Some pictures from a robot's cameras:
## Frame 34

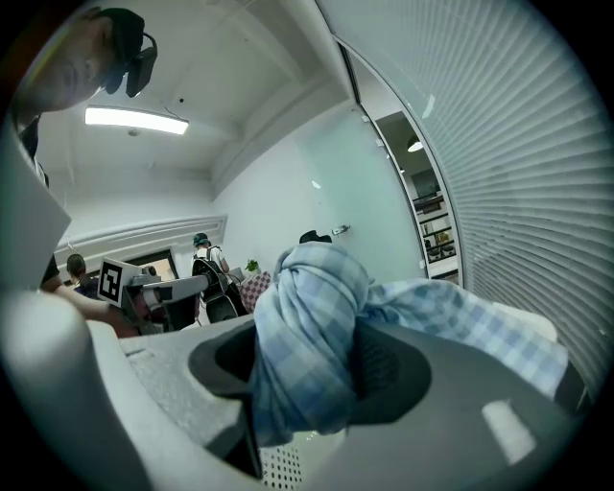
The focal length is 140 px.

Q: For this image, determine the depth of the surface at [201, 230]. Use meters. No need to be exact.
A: Roughly 2.6 m
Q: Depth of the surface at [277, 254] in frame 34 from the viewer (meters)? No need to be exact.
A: Roughly 2.3 m
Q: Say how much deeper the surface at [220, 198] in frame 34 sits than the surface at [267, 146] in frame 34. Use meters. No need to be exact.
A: Roughly 0.8 m
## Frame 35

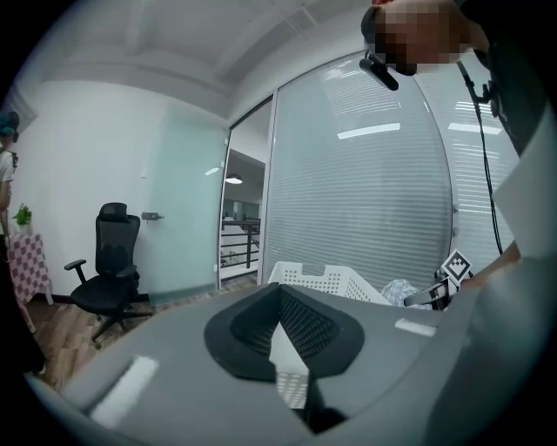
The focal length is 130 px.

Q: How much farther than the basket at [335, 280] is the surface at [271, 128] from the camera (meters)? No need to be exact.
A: Roughly 0.6 m
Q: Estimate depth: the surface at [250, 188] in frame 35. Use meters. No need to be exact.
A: Roughly 2.5 m
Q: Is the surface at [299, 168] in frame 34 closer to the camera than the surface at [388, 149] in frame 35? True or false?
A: False
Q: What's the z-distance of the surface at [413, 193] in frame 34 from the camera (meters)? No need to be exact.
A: Roughly 1.5 m
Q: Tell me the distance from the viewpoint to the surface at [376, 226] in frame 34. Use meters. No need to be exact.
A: Roughly 1.5 m
